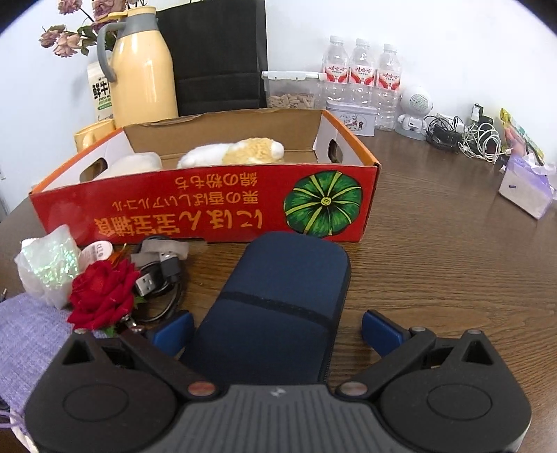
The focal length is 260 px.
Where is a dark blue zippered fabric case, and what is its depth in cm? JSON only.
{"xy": [278, 300], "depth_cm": 13.6}
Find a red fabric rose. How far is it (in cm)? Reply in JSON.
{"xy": [102, 294], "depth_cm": 12.9}
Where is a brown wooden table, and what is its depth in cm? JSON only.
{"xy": [452, 261], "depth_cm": 20.0}
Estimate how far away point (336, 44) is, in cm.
44.5
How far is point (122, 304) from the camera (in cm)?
13.2
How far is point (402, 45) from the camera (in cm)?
42.8
